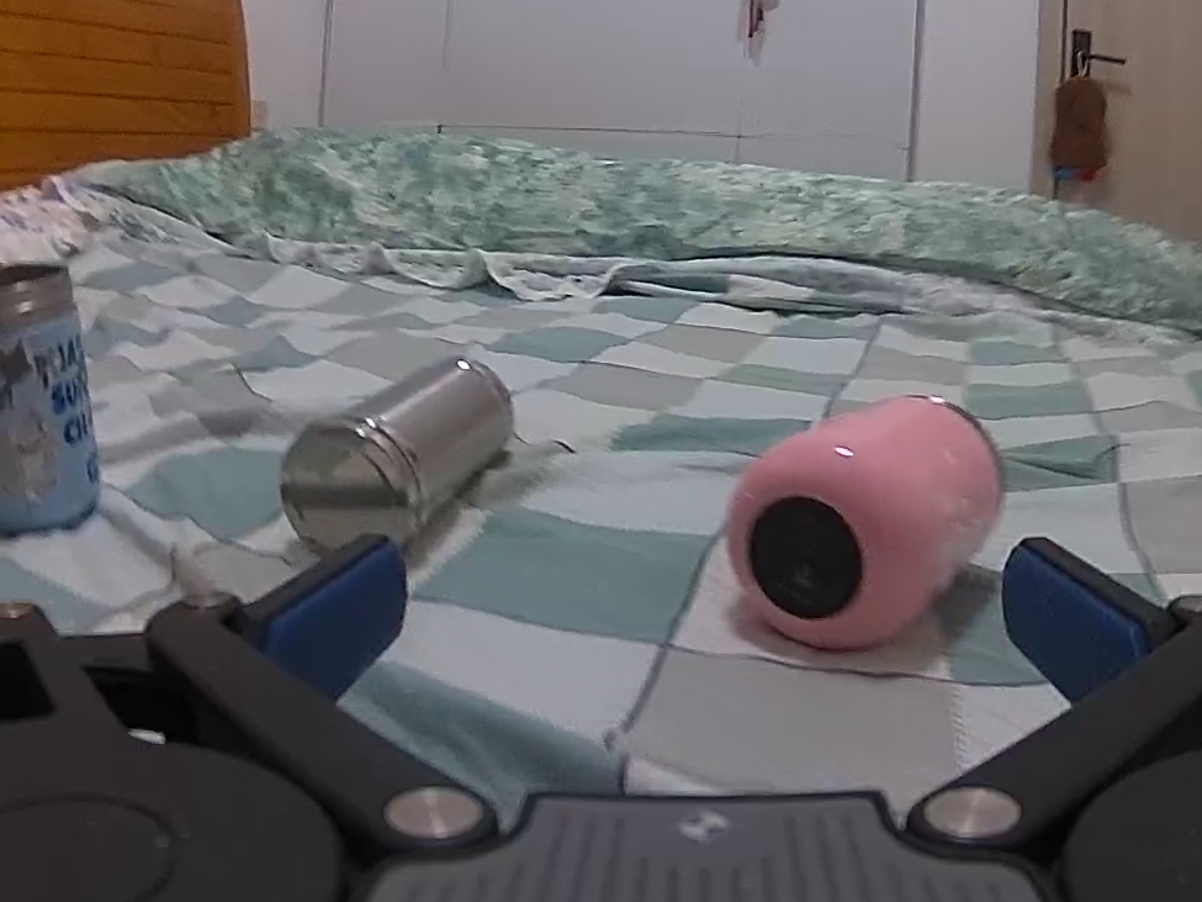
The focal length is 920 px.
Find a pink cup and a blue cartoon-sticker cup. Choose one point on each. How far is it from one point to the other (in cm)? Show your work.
Pink cup: pixel (859, 518), depth ≈ 30.3 cm
Blue cartoon-sticker cup: pixel (3, 335), depth ≈ 30.3 cm
Difference across the image ≈ 35.5 cm
Depth difference = 30.3 − 30.3 = 0.0 cm
Straight-line distance = √(difference across the image² + depth difference²) = √(35.5² + 0.0²) = 35.5 cm
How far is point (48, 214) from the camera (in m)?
1.119
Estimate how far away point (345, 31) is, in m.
2.539
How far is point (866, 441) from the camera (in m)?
0.327
